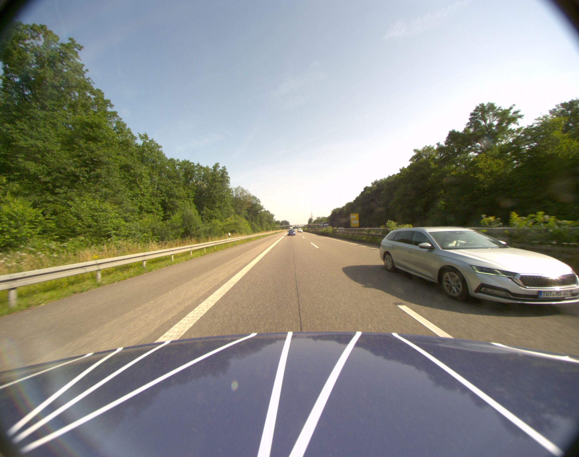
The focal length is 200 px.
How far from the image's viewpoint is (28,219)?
12.5m

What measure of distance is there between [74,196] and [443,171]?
217ft

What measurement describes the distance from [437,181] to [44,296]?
6413cm

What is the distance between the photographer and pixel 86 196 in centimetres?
1743

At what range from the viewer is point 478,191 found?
37.0 meters

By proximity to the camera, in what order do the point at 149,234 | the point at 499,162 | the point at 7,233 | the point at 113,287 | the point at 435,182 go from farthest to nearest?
the point at 435,182, the point at 499,162, the point at 149,234, the point at 7,233, the point at 113,287

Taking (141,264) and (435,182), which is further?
(435,182)

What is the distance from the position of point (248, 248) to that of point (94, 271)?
11.9 meters

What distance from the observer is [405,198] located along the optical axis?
190ft

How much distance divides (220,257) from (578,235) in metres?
14.2

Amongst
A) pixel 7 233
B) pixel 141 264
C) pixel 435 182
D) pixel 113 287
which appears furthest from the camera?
pixel 435 182

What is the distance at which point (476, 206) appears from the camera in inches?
1519

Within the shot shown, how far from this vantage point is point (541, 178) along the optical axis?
97.7ft

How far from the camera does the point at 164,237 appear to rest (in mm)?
26508

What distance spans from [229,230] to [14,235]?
25.0 m

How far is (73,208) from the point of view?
641 inches

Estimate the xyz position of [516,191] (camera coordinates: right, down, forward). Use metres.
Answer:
(38.90, -6.75, 35.04)

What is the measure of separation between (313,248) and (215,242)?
850cm

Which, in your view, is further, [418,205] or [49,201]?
[418,205]

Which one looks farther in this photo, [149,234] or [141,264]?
[149,234]

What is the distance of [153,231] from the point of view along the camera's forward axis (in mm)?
26635

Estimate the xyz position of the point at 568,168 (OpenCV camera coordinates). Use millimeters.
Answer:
(37980, -8467, 27815)

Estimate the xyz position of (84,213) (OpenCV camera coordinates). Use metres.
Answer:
(-17.02, -1.43, 16.78)
